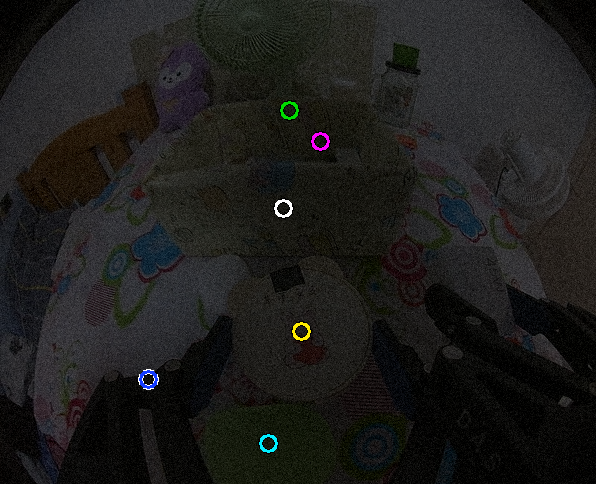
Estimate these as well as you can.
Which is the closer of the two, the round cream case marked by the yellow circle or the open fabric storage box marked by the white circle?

Looking at the round cream case marked by the yellow circle and the open fabric storage box marked by the white circle, the camera sits closer to the round cream case.

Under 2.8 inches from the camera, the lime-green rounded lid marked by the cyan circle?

No.

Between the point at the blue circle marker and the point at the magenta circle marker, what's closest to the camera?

In the comparison between the point at the blue circle marker and the point at the magenta circle marker, the closer to the camera is the point at the blue circle marker.

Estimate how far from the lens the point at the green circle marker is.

The camera is separated from the point at the green circle marker by 8.6 inches.

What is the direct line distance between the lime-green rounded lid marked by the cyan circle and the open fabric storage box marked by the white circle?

The actual distance between the lime-green rounded lid marked by the cyan circle and the open fabric storage box marked by the white circle is close to 6.4 inches.

